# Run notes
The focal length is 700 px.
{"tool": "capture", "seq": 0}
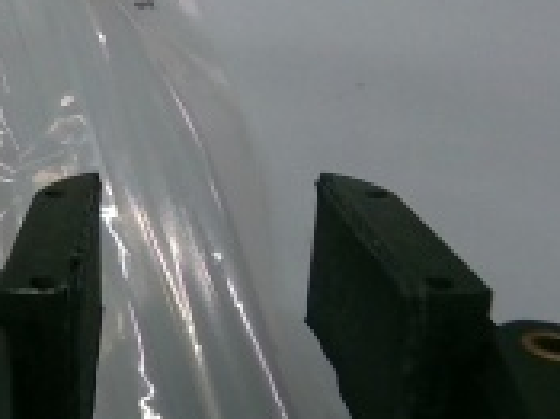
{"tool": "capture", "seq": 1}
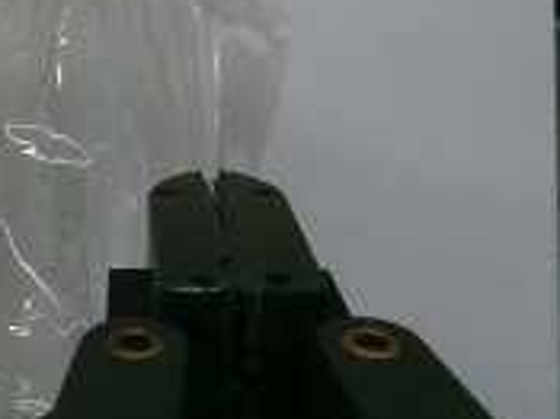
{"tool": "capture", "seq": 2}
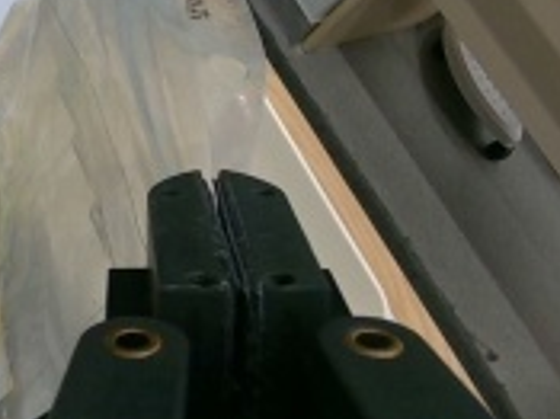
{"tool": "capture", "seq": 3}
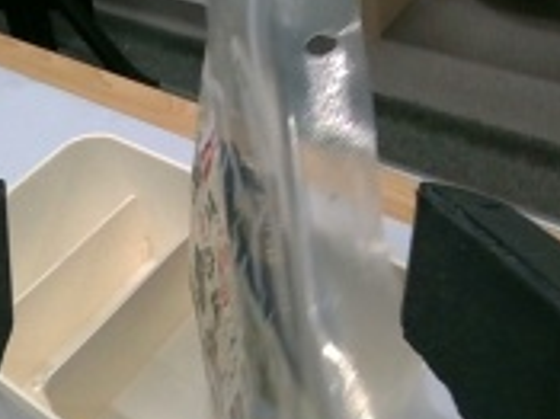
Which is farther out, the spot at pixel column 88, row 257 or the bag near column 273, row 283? The spot at pixel column 88, row 257.
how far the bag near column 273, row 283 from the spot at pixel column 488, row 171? 128.9 cm.
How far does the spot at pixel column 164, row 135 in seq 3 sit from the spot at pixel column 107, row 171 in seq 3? 13.7 cm.
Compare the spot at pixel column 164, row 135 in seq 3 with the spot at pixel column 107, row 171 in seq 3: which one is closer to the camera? The spot at pixel column 107, row 171 in seq 3.
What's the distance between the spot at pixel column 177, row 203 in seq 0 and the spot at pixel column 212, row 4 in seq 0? 5.9 cm.
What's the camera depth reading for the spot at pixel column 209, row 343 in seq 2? 8.0 cm.
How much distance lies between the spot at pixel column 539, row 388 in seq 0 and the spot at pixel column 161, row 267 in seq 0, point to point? 8.3 cm.
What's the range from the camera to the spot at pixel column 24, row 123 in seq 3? 55.8 cm.
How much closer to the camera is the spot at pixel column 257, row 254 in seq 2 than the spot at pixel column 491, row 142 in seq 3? 139.0 cm.
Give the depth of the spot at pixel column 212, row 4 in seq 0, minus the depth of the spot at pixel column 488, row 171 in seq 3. -124.6 cm.
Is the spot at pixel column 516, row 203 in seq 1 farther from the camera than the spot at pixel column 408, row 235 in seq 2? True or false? False.
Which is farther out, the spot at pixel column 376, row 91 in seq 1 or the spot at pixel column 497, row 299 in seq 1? The spot at pixel column 376, row 91 in seq 1.
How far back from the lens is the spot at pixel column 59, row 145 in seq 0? 14.6 cm.
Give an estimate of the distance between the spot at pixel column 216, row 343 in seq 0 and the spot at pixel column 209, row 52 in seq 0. 7.3 cm.
